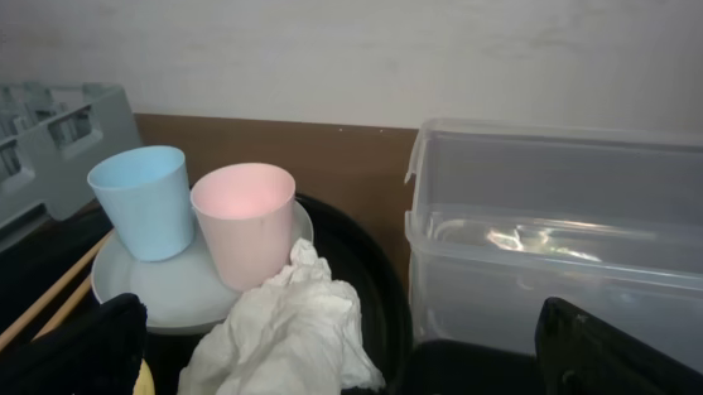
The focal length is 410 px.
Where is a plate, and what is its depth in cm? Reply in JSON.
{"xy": [181, 289], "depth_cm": 33.7}
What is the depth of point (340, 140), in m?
0.59
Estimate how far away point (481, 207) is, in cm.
39.8
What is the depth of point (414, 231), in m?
0.23
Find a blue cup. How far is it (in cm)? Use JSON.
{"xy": [128, 193], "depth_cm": 31.5}
